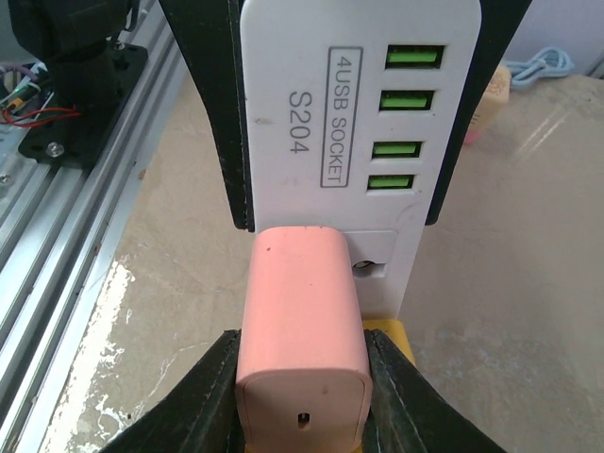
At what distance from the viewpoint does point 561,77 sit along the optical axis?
0.616 meters

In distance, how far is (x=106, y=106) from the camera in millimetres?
399

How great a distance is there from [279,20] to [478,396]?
0.336 metres

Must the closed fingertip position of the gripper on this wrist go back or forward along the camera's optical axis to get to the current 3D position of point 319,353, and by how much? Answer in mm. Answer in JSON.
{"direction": "back", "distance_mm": 27}

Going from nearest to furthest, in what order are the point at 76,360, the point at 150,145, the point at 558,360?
the point at 76,360 < the point at 558,360 < the point at 150,145

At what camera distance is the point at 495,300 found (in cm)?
36.1

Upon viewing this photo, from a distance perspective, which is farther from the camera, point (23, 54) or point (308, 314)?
point (23, 54)

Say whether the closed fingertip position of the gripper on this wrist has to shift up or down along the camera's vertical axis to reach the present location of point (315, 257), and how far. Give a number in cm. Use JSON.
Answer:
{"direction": "up", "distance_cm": 2.5}

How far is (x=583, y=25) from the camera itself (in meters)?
0.608

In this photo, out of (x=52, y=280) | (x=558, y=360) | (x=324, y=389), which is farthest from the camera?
(x=558, y=360)

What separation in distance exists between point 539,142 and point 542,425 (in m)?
0.371

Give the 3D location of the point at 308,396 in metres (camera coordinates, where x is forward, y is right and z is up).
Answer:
(0.071, 0.001, -0.033)

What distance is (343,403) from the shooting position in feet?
0.241

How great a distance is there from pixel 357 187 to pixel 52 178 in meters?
0.367

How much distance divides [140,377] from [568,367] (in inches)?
14.65

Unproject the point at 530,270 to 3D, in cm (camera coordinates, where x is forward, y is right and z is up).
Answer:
(38.9, 24.3, -4.9)

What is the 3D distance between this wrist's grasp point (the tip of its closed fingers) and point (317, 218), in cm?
3.6

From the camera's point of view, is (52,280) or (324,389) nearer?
(324,389)

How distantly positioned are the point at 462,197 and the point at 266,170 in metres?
0.389

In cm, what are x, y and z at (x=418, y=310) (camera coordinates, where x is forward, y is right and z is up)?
(34.2, 10.8, -8.0)

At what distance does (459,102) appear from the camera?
0.287 ft

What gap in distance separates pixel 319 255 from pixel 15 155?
0.397 meters

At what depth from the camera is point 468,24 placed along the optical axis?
0.255 ft

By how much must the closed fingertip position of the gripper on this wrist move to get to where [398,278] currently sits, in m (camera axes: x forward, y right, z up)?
(0.023, 0.030, 0.016)

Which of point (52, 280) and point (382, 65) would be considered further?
point (52, 280)

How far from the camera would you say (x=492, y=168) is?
464 mm

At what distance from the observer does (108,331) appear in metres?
0.288
